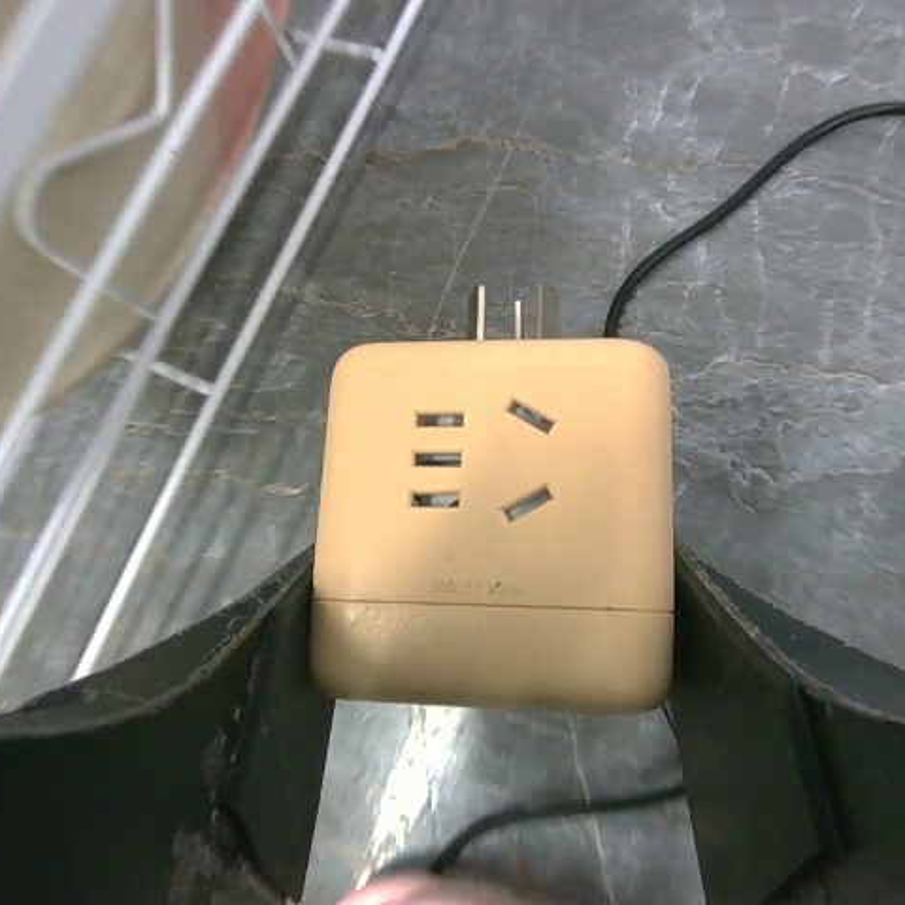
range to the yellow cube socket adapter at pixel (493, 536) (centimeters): 11.6
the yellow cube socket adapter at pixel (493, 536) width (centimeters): 5.7
